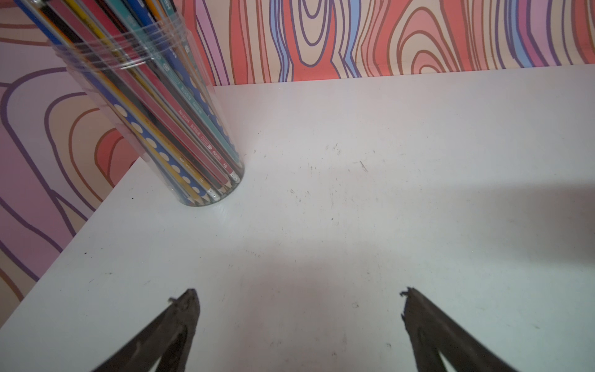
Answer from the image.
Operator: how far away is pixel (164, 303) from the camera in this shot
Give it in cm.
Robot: 17 cm.
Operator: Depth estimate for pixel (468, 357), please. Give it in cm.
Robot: 6 cm.
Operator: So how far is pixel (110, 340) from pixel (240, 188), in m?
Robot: 0.15 m.
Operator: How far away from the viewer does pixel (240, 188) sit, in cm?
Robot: 24 cm.
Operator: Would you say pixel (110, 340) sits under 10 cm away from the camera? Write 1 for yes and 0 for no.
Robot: 0
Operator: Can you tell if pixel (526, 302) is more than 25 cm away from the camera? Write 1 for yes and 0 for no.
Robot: 0
